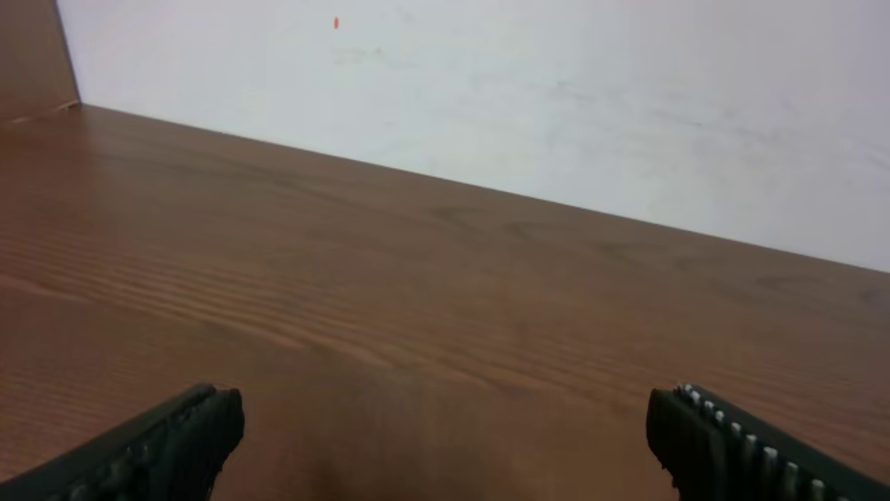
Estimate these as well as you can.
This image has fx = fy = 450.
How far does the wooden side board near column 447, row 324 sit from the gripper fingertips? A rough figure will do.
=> about 29 cm
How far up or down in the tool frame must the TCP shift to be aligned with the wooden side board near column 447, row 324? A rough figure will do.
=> down: 15 cm
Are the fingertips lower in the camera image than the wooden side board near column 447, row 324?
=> yes
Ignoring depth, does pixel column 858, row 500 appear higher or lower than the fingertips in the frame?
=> lower
